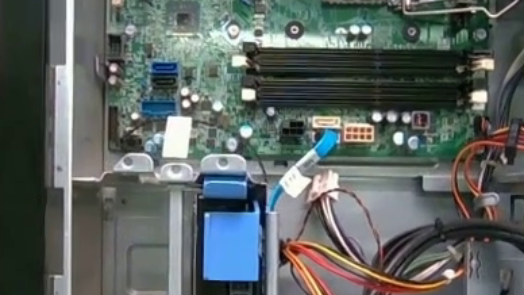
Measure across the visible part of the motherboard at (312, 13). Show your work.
True span ~ 25.1 cm
Edge pixels: (109, 11), (492, 15)
Span in pixels = sqrt((492 - 109)**2 + (15 - 11)**2) = 383 px
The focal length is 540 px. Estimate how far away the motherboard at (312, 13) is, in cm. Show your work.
Distance from the camera = focal length * true span / span in pixels = 540 * 25.1 / 383 = 35.4 cm
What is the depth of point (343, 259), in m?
0.289
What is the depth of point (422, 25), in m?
0.348
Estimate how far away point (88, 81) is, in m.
0.310
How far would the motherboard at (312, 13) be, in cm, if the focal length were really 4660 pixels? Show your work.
Distance from the camera = focal length * true span / span in pixels = 4660 * 25.1 / 383 = 305.4 cm
